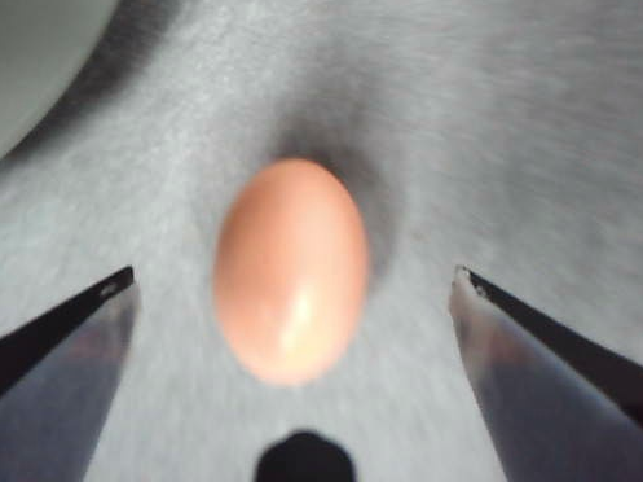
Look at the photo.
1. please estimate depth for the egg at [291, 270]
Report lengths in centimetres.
Roughly 15.2 centimetres
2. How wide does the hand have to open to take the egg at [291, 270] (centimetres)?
Roughly 4.3 centimetres
